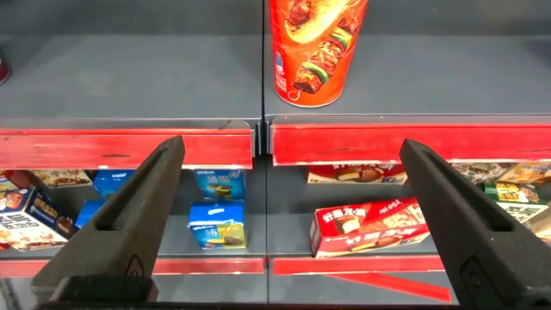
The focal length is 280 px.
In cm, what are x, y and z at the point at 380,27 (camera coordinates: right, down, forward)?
(12.7, -15.2, 33.2)

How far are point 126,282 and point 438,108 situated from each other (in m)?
0.278

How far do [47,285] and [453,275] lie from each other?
0.111m

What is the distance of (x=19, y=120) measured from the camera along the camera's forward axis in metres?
0.261

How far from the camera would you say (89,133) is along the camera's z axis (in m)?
0.250

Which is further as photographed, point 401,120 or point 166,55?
point 166,55

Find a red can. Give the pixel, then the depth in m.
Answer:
[314, 47], 0.213 m

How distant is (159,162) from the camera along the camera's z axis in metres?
0.102

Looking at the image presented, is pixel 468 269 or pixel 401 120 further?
pixel 401 120

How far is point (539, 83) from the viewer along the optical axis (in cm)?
27.5

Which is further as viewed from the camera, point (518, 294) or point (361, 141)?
point (361, 141)

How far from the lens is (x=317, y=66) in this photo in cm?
22.5

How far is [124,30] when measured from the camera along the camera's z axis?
0.357 meters

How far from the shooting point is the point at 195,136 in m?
0.250

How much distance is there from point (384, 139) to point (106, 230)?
230 mm

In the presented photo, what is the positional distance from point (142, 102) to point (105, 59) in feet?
0.305

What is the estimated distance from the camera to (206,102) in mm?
275

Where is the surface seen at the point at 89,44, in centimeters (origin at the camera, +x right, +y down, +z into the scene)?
(-22.3, -13.4, 33.6)
